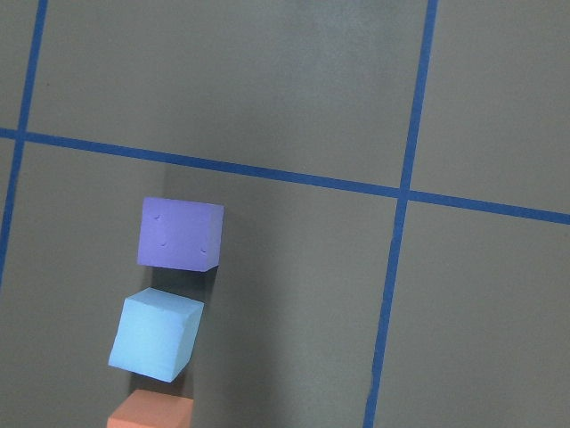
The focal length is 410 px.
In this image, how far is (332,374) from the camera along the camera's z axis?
1.362 ft

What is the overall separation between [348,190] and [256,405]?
238 mm

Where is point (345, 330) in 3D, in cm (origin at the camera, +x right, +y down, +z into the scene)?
(6.1, 11.9, 41.5)

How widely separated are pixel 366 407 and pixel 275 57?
0.37 m

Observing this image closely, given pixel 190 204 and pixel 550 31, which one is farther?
pixel 550 31

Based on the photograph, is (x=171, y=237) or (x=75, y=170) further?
(x=75, y=170)

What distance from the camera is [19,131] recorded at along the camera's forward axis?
435 mm

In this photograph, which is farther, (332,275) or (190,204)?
(332,275)

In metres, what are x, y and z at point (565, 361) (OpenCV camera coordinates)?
(0.277, 0.148, 0.405)

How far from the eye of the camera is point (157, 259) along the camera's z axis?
36.4 cm

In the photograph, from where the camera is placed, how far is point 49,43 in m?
0.43

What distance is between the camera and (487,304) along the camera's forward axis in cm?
40.9

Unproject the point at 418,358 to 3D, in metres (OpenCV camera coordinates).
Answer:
(0.133, 0.146, 0.412)

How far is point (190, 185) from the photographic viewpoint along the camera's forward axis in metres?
0.43

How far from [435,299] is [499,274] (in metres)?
0.07

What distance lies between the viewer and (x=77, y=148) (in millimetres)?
432

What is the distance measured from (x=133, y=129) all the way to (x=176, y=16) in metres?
0.13

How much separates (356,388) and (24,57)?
0.49 meters

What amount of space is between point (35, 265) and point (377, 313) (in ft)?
1.18

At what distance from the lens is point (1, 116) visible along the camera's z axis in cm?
43.6

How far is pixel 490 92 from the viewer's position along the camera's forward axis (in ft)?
1.35
